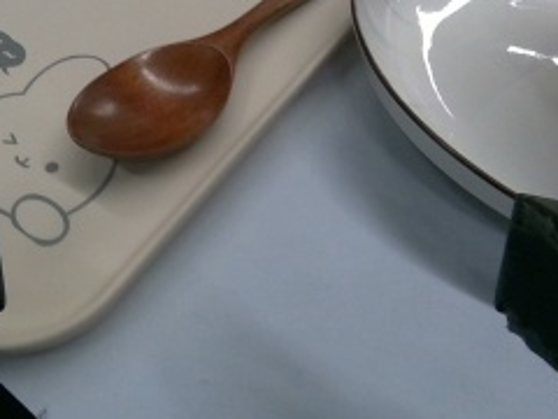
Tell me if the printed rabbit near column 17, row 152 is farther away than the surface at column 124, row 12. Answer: No
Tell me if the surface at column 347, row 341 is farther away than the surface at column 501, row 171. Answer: No
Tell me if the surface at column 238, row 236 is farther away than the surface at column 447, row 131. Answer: No
